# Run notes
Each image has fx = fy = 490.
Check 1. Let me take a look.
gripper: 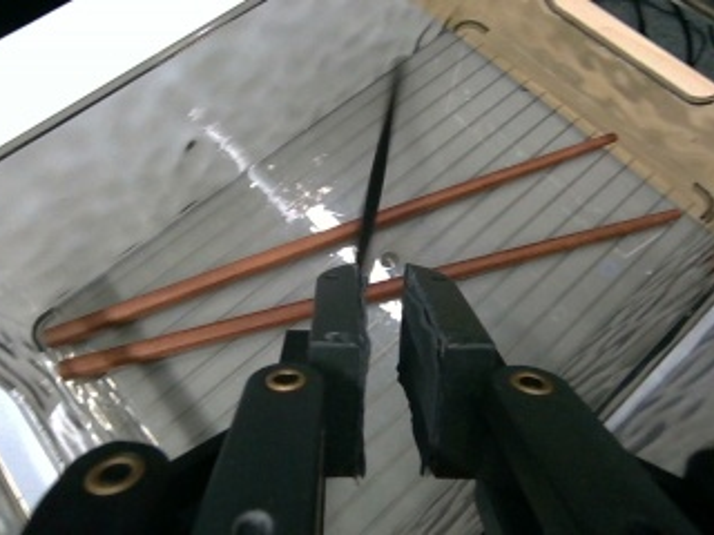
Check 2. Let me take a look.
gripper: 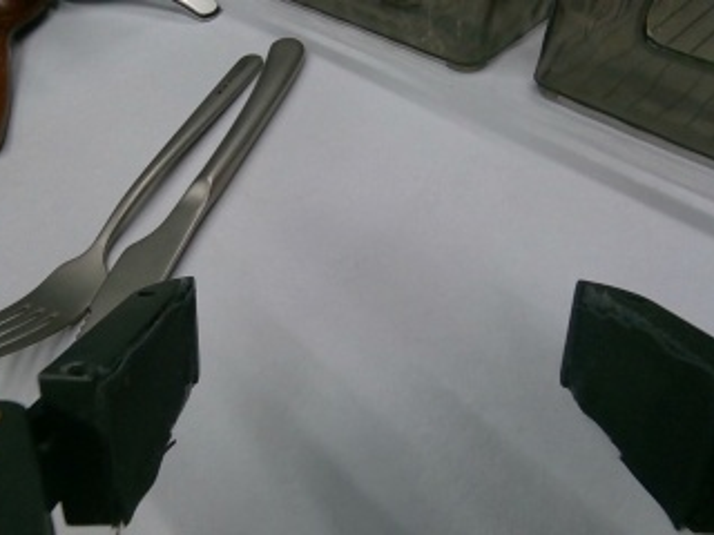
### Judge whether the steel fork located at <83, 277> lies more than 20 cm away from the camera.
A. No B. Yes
A.

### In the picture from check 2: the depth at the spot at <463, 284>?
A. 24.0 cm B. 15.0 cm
B.

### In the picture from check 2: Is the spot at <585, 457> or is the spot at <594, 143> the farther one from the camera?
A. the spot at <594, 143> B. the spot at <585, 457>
A.

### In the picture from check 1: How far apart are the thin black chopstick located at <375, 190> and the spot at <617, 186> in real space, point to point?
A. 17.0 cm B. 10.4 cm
B.

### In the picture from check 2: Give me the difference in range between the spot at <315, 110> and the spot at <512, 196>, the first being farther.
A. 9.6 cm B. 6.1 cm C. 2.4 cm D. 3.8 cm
D.

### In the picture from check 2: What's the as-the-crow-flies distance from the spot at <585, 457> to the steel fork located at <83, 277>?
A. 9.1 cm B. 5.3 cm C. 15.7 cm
C.

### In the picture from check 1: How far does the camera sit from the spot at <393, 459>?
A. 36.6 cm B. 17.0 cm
B.

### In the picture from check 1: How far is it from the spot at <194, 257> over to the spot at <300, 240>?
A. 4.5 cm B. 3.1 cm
A.

